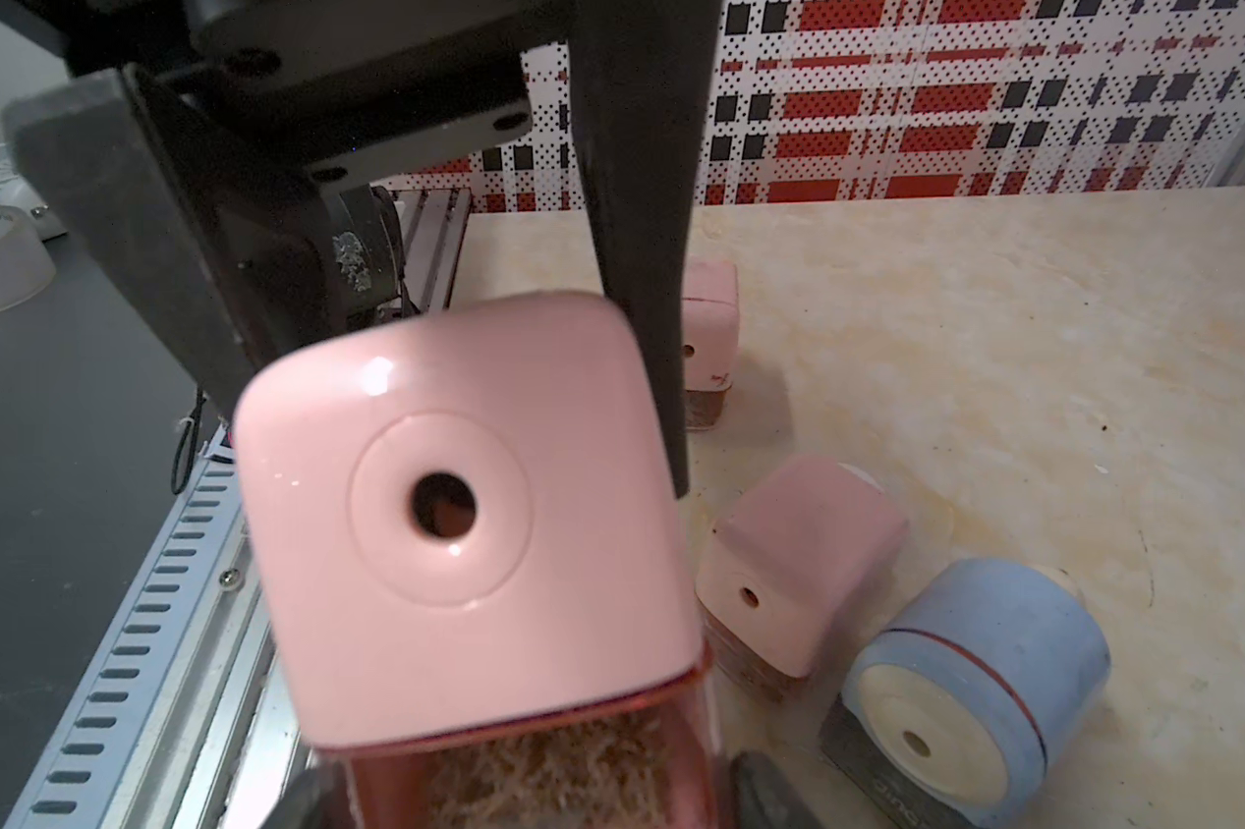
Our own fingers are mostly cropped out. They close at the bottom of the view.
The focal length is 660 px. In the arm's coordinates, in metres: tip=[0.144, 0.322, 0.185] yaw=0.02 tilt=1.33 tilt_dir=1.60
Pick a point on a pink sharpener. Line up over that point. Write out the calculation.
Pink sharpener: pixel (452, 450)
Spot straight below the gripper: (532, 814)
Offset right in the image ≈ -0.009 m
Offset up in the image ≈ 0.017 m
Image right, in the arm's axes = (cos(yaw), sin(yaw)) = (cos(0.02), sin(0.02)) = (1.000, 0.020)
Image up, in the arm's axes = (-sin(yaw), cos(yaw)) = (-0.020, 1.000)
Move = offset right × image right + offset up × image up = -0.009 × (1.000, 0.020) + 0.017 × (-0.020, 1.000) = (-0.009, 0.017) m
Goal = tip + move = (0.144, 0.322) + (-0.009, 0.017) = (0.135, 0.339) m
Length of the move = √((-0.009)² + 0.017²) = 0.019 m
Lined up before the move (within 0.02 m)? 0.019 < 0.02, so yes
